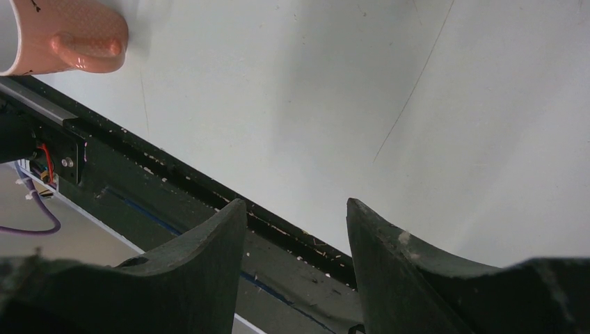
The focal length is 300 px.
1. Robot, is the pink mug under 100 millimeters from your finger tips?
no
